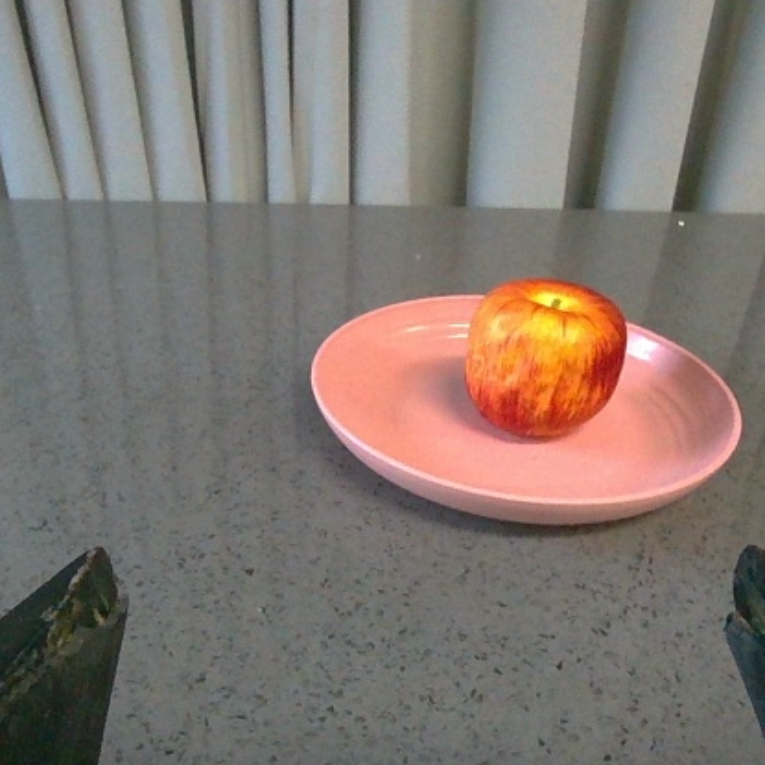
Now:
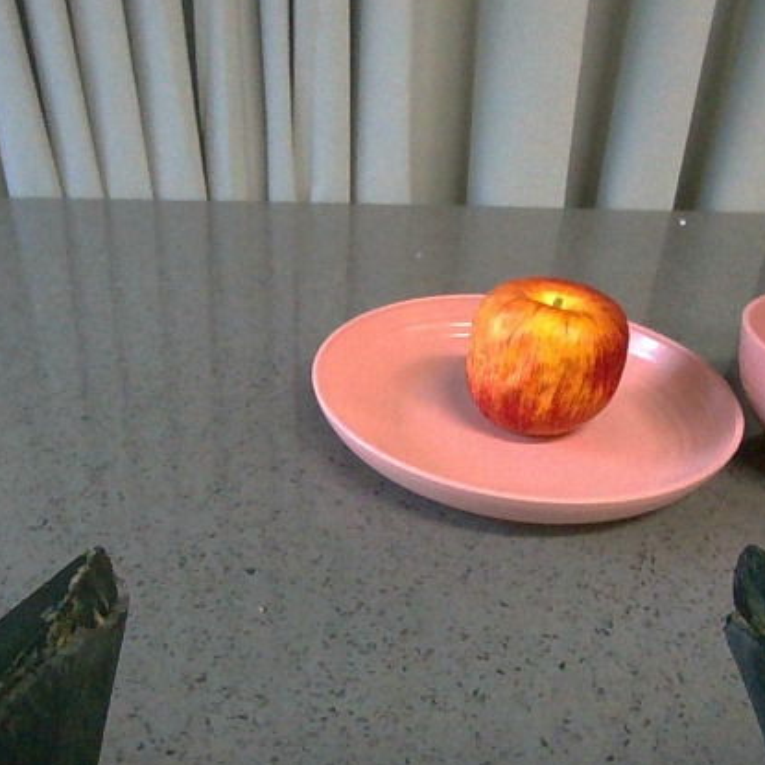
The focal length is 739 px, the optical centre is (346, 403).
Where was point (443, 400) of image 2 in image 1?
[441, 401]
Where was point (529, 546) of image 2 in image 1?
[527, 546]
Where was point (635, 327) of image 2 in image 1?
[633, 328]
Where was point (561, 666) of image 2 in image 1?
[558, 666]
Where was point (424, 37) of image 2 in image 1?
[423, 39]
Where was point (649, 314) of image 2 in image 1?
[648, 315]
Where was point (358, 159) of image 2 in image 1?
[357, 160]
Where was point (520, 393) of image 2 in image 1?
[518, 394]
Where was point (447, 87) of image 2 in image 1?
[445, 88]
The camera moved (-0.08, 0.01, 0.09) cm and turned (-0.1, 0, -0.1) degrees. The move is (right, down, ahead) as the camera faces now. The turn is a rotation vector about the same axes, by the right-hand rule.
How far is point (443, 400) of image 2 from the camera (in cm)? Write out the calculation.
In image 1: (441, 401)
Lens distortion: small
With the camera's turn undone = (441, 401) rotated by (0.1, 0, 0.1) degrees = (441, 400)
Disparity in x = 441 - 443 = -2 px, too small to triangulate
Estimated depth ≈ 36.7 cm
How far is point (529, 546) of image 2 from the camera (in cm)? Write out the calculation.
In image 1: (527, 546)
Lens distortion: small
With the camera's turn undone = (527, 546) rotated by (0.1, 0, 0.1) degrees = (527, 545)
Disparity in x = 527 - 529 = -2 px, too small to triangulate
Estimated depth ≈ 28.0 cm
